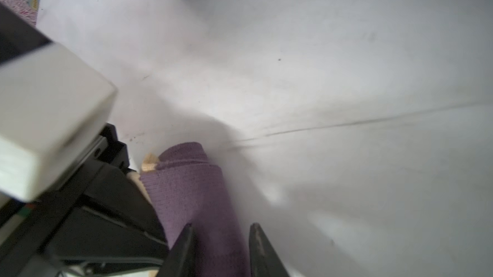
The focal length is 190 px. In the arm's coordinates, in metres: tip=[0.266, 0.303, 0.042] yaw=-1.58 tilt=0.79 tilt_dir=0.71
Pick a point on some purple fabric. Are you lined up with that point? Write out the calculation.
Purple fabric: at (185, 187)
Where the gripper would land if lowered straight down: (220, 232)
Offset right in the image ≈ -0.017 m
Offset up in the image ≈ 0.021 m
Image right, in the arm's axes = (cos(yaw), sin(yaw)) = (cos(-1.58), sin(-1.58)) = (-0.009, -1.000)
Image up, in the arm's axes = (-sin(yaw), cos(yaw)) = (1.000, -0.009)
Move = offset right * image right + offset up * image up = -0.017 * (-0.009, -1.000) + 0.021 * (1.000, -0.009) = (0.021, 0.017) m
New position = tip + move = (0.266, 0.303) + (0.021, 0.017) = (0.287, 0.320) m
Distance to move = sqrt(0.021^2 + 0.017^2) = 0.027 m
Lined up (within 0.02 m)? 0.027 >= 0.02, so no
